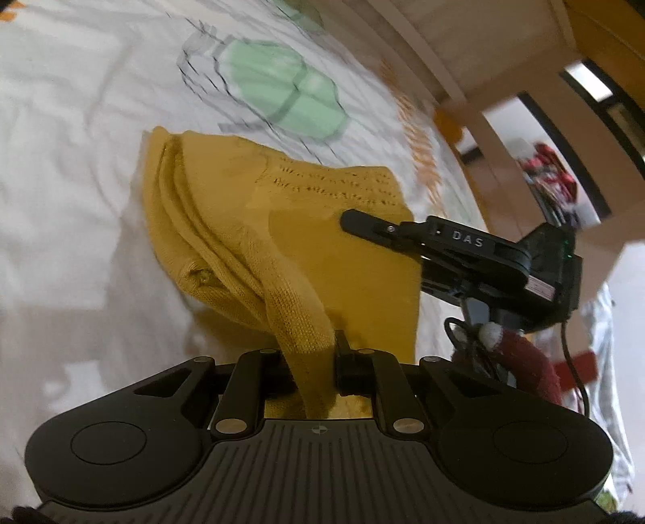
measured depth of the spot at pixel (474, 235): 15.2 cm
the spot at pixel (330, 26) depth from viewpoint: 65.3 cm
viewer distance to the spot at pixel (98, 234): 13.4 cm
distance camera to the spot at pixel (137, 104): 18.1 cm
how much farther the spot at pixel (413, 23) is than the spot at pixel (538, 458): 78.5 cm
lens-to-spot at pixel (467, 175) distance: 104.0 cm
